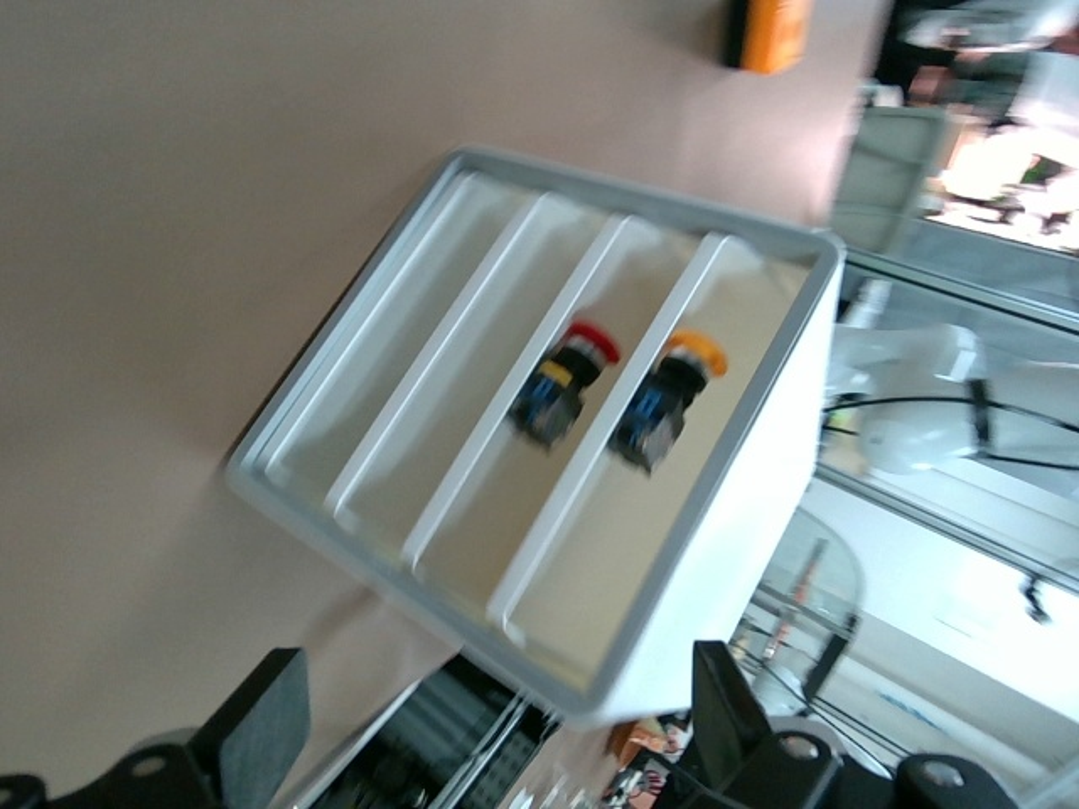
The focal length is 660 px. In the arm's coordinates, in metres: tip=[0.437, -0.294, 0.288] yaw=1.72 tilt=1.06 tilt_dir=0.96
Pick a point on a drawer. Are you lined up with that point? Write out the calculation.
Drawer: at (476, 373)
Spot straight below the gripper: (18, 296)
Gap right in the picture ≈ 0.175 m
Gap up in the picture ≈ -0.104 m
Picture right, in the arm's axes = (cos(yaw), sin(yaw)) = (cos(1.72), sin(1.72)) = (-0.149, 0.989)
Picture up, in the arm's axes = (-sin(yaw), cos(yaw)) = (-0.989, -0.149)
Move = gap right × picture right + gap up × picture up = 0.175 × (-0.149, 0.989) + (-0.104) × (-0.989, -0.149) = (0.077, 0.189) m
Goal = tip + move = (0.437, -0.294) + (0.077, 0.189) = (0.514, -0.105) m
Distance to move = √(0.077² + 0.189²) = 0.204 m
Lined up (within 0.02 m)? 0.204 ≥ 0.02, so no
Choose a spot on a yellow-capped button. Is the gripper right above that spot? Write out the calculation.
Yellow-capped button: at (666, 396)
Spot straight below the gripper: (18, 296)
Gap right in the picture ≈ 0.193 m
Gap up in the picture ≈ -0.074 m
Picture right, in the arm's axes = (cos(yaw), sin(yaw)) = (cos(1.72), sin(1.72)) = (-0.149, 0.989)
Picture up, in the arm's axes = (-sin(yaw), cos(yaw)) = (-0.989, -0.149)
Move = gap right × picture right + gap up × picture up = 0.193 × (-0.149, 0.989) + (-0.074) × (-0.989, -0.149) = (0.044, 0.202) m
Goal = tip + move = (0.437, -0.294) + (0.044, 0.202) = (0.481, -0.092) m
Distance to move = √(0.044² + 0.202²) = 0.207 m
Lined up (within 0.02 m)? 0.207 ≥ 0.02, so no
